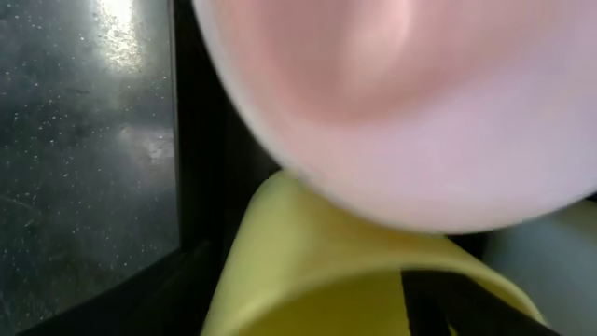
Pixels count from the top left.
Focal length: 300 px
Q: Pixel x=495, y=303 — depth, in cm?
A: about 6.5 centimetres
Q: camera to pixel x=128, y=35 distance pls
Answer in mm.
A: about 108 millimetres
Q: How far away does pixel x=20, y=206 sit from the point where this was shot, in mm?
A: about 118 millimetres
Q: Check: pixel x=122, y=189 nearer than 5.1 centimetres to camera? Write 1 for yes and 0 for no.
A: 0
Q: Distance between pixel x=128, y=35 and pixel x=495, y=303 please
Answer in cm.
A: about 13.5 centimetres
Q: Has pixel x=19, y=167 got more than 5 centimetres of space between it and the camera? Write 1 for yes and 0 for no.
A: 1
